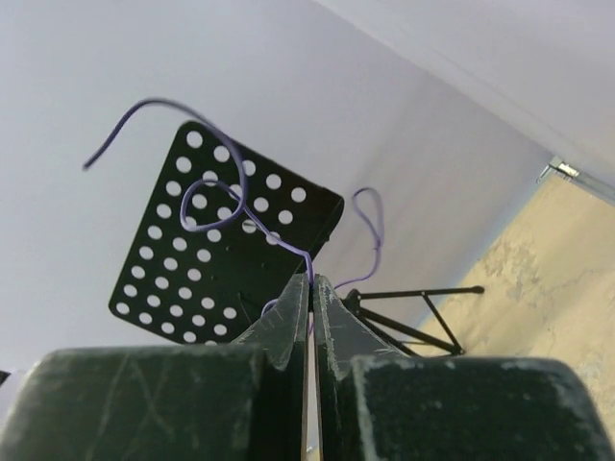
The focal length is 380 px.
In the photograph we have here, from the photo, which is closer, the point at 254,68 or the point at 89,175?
the point at 254,68

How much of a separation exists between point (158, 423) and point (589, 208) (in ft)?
2.732

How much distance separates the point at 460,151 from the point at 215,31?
0.549 meters

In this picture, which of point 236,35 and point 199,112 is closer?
point 236,35

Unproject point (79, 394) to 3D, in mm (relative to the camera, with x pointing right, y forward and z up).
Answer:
(-20, 31, -13)

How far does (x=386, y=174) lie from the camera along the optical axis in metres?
0.838

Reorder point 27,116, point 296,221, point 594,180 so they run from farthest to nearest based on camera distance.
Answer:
point 27,116, point 594,180, point 296,221

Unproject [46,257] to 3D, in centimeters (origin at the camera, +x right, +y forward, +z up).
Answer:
(-66.7, 92.8, -5.3)

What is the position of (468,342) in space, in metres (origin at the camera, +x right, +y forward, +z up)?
(0.332, 0.814, -0.230)

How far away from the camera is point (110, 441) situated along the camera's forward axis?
1.13 inches

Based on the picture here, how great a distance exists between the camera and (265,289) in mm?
650

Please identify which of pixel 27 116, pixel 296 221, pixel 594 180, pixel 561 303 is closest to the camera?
pixel 296 221

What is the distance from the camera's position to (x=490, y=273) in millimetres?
842

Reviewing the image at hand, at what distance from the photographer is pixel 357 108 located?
0.772 m

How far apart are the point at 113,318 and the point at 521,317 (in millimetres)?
991

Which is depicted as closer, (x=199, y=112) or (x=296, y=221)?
(x=296, y=221)

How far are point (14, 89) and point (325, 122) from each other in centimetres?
62.6

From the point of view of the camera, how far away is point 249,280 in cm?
64.6

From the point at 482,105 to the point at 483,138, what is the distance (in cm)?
8.5

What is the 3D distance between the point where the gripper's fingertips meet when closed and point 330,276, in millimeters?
819

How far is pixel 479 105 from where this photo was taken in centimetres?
75.9

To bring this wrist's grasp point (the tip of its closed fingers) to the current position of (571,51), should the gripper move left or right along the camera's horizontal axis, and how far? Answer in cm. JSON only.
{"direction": "right", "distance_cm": 22.8}

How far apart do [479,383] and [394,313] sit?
1.022 m

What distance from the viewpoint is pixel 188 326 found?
0.692 m

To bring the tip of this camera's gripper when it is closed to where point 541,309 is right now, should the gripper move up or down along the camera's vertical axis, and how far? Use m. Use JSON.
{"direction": "down", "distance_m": 0.116}

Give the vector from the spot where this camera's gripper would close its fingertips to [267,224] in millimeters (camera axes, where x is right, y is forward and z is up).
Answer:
(-74, 451, 37)

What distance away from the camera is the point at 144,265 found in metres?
0.638
